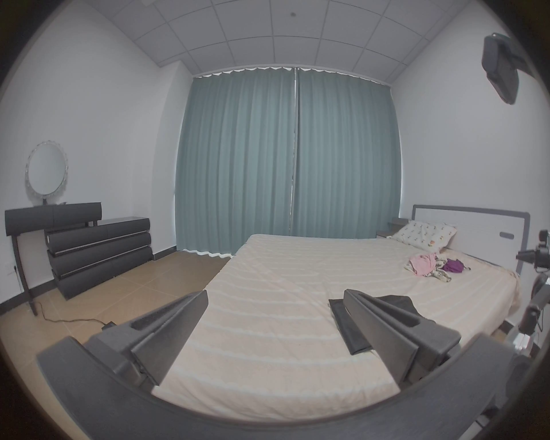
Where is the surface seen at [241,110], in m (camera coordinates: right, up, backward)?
(-0.457, 1.532, -1.769)

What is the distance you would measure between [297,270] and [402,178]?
220.2cm

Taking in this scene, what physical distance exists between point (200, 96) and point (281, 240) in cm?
247.1

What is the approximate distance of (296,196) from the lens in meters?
1.872

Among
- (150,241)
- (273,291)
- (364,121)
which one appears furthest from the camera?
(364,121)

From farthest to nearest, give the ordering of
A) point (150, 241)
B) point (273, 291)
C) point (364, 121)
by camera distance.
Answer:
point (364, 121)
point (150, 241)
point (273, 291)

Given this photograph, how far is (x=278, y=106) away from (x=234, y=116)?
0.626 m

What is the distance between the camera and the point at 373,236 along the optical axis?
1909 millimetres

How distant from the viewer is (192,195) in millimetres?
1939

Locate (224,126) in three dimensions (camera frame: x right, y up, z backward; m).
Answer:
(-0.695, 1.312, -1.807)

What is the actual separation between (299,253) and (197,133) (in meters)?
2.135

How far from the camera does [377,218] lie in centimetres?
186.3

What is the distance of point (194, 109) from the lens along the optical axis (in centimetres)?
178.2

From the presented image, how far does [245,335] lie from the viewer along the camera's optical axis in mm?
328

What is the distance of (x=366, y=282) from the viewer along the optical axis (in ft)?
1.990

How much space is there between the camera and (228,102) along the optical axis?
5.765 feet

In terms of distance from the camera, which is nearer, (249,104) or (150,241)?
(150,241)

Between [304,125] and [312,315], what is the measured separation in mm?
2086

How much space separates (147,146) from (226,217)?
55.53 inches

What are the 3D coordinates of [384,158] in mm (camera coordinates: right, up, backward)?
(1583, 891, -1741)

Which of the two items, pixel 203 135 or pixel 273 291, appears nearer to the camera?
pixel 273 291

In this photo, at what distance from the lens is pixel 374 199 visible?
5.991 ft

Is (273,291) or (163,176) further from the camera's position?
(163,176)
